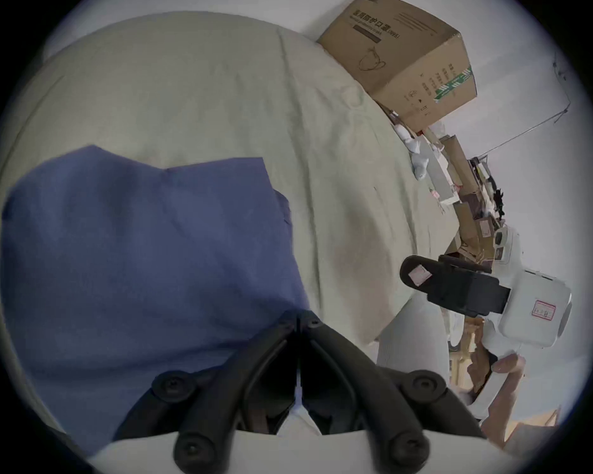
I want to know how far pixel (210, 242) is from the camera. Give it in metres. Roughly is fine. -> 0.11 metres
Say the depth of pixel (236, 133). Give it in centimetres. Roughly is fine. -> 15 centimetres
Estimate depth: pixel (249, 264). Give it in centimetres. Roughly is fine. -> 12 centimetres
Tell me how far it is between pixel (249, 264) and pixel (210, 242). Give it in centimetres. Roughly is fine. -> 3 centimetres
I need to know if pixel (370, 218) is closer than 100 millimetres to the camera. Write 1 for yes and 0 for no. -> 0
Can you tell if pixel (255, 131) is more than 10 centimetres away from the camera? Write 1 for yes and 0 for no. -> 1
